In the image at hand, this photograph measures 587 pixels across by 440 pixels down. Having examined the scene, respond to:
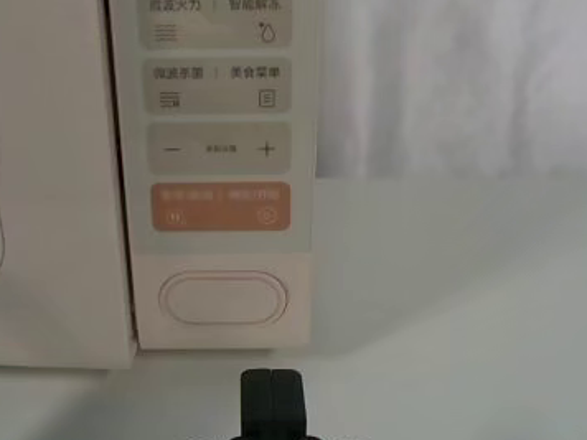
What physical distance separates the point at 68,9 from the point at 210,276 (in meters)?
0.126

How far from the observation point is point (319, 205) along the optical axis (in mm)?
478

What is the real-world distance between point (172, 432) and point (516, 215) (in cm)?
30.2

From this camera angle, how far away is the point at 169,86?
24.7 cm

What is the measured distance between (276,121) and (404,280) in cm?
17.2

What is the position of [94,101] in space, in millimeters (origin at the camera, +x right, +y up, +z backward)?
(-78, 47, -248)

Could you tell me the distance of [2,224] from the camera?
272 mm

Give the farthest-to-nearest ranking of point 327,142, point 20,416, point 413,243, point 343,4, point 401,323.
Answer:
point 327,142
point 343,4
point 413,243
point 401,323
point 20,416

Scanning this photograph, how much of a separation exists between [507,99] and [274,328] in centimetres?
37.3

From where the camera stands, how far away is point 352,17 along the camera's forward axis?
1.770 feet

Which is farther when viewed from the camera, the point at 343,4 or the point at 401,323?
the point at 343,4

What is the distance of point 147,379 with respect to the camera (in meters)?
0.309

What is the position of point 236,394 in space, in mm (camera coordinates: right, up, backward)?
(-27, -79, -304)

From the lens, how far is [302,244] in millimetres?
283

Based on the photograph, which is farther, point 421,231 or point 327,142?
point 327,142

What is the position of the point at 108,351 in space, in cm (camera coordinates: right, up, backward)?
(-8.7, -6.2, -30.5)

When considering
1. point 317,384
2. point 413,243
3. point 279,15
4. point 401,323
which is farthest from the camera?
point 413,243

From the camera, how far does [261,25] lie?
0.782 ft

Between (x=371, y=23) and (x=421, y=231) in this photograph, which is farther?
(x=371, y=23)

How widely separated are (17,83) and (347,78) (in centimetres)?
36.4

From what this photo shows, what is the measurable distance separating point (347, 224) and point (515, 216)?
0.122 meters

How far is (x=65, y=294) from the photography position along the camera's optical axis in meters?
0.288

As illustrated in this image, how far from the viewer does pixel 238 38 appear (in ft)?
0.787
